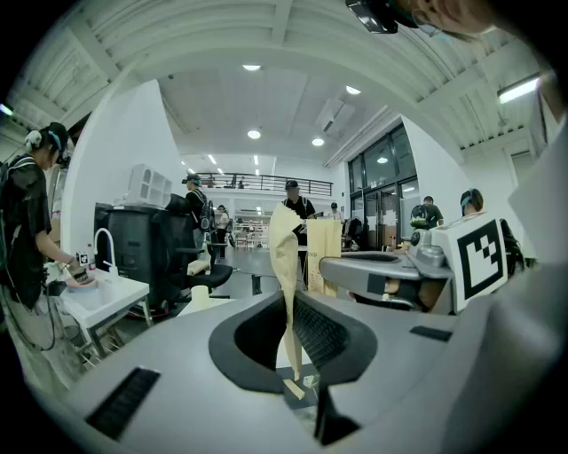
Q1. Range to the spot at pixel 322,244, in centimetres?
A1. Approx. 15 centimetres.

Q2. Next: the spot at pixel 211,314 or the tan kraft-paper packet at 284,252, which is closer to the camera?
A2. The spot at pixel 211,314.

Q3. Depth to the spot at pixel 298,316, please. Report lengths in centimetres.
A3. Approx. 9 centimetres.

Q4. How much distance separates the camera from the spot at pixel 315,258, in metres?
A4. Approx. 0.16 metres.

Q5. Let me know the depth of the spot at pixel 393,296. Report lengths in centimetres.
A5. Approx. 9 centimetres.

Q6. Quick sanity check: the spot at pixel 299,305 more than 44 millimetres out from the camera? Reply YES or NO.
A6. YES.

